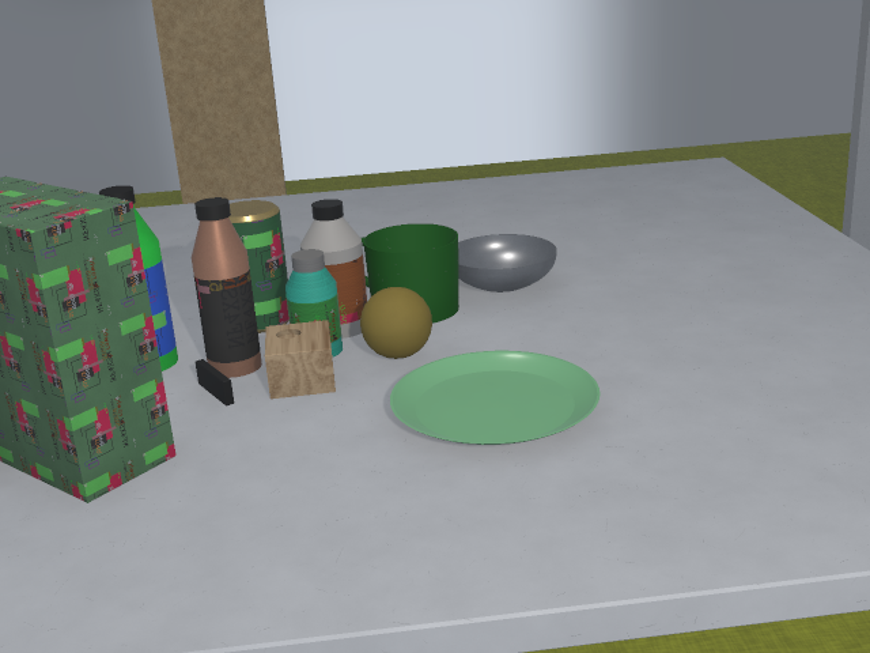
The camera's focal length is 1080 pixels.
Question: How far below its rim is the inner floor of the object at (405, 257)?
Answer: 73 mm

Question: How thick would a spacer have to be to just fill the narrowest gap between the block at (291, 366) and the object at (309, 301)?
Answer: 4 mm

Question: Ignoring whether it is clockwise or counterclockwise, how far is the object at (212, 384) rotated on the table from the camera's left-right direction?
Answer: 55°

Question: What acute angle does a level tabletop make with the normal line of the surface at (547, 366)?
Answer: 61°

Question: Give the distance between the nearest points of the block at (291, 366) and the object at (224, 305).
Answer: 10 mm

